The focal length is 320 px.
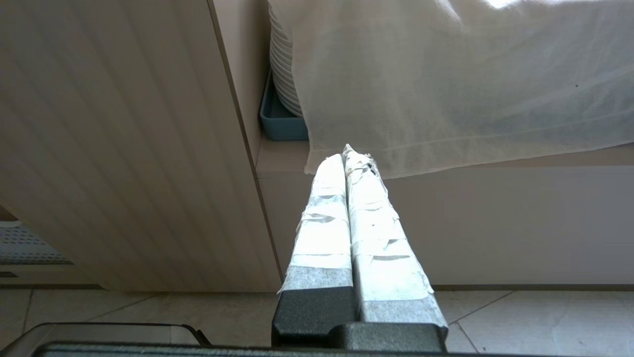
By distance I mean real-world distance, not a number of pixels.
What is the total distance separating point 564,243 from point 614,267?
0.545 feet

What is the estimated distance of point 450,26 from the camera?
35.3cm

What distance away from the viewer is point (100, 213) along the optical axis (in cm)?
49.6

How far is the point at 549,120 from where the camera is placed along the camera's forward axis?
433mm

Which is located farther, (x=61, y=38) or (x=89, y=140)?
(x=89, y=140)

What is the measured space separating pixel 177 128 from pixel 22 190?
28.8 centimetres

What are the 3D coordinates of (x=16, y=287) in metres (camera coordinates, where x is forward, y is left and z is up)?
(0.773, 0.739, -0.260)

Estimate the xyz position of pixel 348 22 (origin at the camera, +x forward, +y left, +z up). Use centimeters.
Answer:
(35.0, -3.3, 17.5)

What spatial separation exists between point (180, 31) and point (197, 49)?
0.020 m

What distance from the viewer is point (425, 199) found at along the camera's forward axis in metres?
0.476

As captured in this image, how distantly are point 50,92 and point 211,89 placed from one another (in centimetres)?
17.3

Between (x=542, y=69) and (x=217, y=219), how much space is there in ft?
1.609

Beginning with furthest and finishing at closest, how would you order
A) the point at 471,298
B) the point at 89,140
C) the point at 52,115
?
the point at 471,298, the point at 89,140, the point at 52,115

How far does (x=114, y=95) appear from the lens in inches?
13.19

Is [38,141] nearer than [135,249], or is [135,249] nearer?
[38,141]

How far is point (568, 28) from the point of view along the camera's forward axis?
353 mm

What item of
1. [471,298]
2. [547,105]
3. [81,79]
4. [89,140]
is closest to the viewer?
[81,79]

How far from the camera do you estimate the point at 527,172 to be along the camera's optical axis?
0.433m

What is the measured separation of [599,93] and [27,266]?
1.081 metres

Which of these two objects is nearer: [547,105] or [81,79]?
[81,79]

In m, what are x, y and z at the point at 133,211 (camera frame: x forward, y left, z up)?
(0.490, 0.288, -0.048)

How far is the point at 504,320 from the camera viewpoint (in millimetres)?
680

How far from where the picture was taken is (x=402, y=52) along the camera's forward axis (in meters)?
0.367
